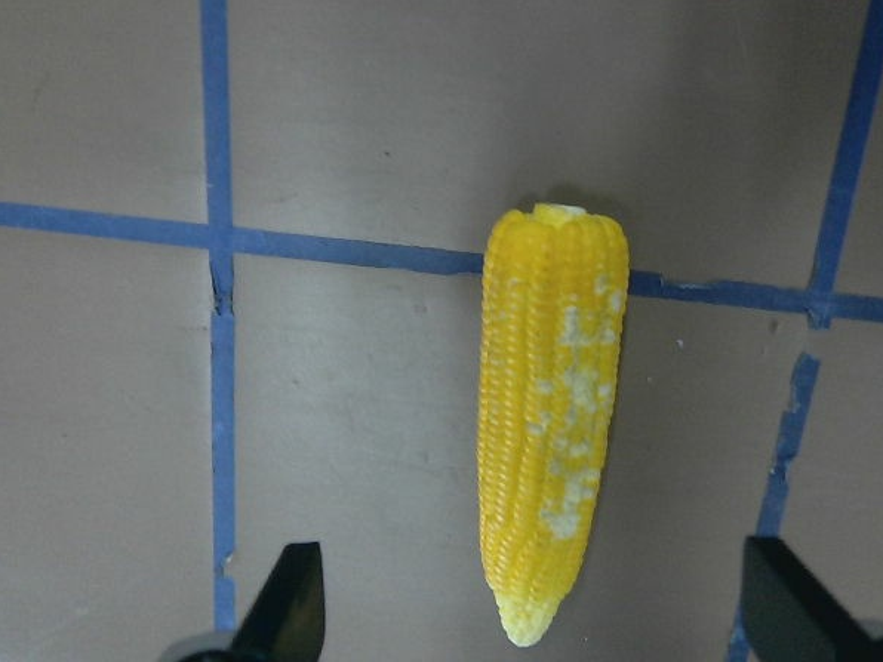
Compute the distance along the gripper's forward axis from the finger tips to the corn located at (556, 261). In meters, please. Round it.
0.07
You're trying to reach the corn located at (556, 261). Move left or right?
right
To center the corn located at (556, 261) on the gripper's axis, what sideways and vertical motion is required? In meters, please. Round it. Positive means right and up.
(0.01, 0.07)
